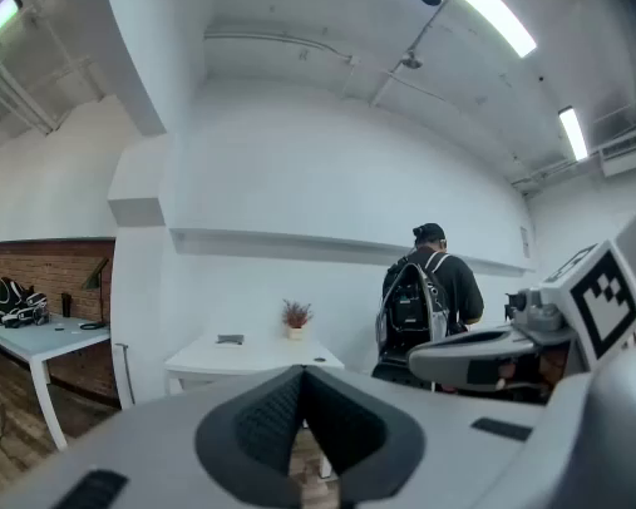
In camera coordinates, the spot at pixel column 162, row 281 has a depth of 980 mm.
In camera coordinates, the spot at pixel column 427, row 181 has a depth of 1785 mm.
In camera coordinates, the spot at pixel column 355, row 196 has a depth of 1482 mm.
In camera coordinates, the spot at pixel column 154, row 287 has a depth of 946 mm.
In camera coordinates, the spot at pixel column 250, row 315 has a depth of 1252 mm.
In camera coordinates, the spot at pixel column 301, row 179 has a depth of 1379 mm.
